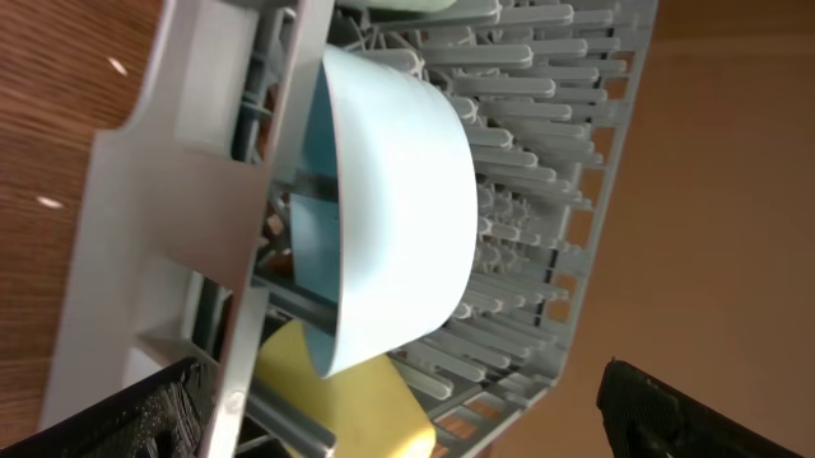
[INFO] left or right from the jaws to the cup at (357, 407): left
[INFO] finger alignment to the blue bowl at (396, 191) (centimeters; use signs: + is right and down): [-0.2, -3.4]
[INFO] Image vertical correction to aim the fingers at the cup at (357, 407): down
[INFO] gripper advance to level with the blue bowl at (396, 191) (centimeters): 3.2
